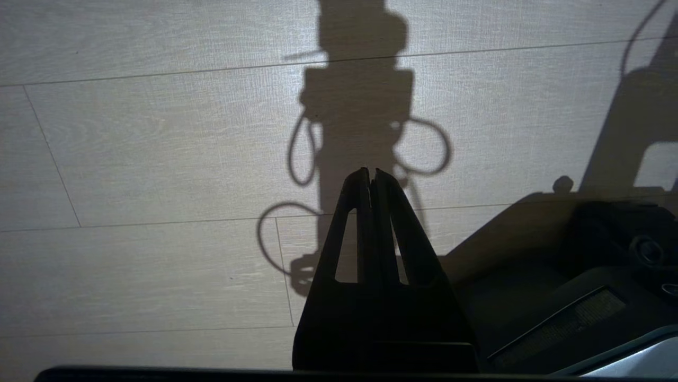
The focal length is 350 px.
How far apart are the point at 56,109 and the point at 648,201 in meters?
0.781

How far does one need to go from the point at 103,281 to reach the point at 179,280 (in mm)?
123

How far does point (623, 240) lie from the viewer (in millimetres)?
354

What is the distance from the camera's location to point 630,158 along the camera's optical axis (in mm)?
437

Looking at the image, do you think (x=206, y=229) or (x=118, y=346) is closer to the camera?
(x=206, y=229)

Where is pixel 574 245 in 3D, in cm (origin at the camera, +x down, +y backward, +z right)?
(6.4, -45.2, 31.2)

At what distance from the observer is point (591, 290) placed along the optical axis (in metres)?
0.293

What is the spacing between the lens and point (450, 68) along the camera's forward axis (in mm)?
401

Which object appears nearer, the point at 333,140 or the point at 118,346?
the point at 333,140

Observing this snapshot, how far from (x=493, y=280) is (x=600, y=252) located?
5.34 inches

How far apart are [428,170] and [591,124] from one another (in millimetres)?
206

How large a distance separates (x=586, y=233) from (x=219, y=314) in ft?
1.755

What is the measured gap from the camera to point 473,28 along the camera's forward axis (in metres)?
0.384

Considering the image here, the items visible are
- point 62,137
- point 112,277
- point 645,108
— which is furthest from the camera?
point 112,277

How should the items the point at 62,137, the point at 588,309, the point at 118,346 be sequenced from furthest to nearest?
the point at 118,346, the point at 62,137, the point at 588,309

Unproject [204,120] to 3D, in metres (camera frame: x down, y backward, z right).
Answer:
(-0.096, -0.429, -0.169)

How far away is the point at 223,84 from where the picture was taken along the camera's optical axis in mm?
412

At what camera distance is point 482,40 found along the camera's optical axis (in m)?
0.389

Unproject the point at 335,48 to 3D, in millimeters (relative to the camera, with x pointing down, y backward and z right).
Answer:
(-170, -395, -5)

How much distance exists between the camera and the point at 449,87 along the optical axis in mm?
409

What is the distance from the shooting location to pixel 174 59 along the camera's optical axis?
402 millimetres

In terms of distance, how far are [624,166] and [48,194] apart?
0.779m
